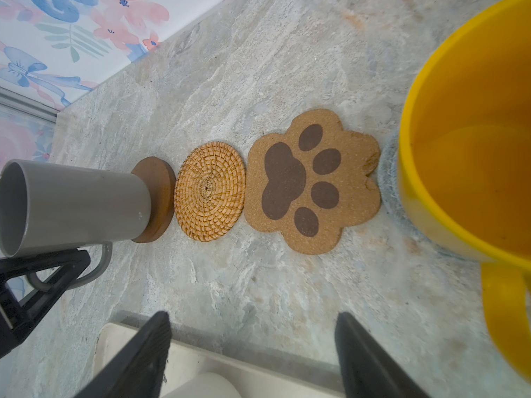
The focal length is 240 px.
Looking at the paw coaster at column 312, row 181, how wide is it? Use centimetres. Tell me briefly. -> roughly 11.6 cm
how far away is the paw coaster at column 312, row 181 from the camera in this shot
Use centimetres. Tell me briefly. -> Roughly 20.0 cm from the viewpoint.
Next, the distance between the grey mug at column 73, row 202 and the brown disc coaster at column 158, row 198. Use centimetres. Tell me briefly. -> The distance is about 9.6 cm.
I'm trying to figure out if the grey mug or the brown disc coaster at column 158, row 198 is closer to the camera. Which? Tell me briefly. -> The nearer one is the grey mug.
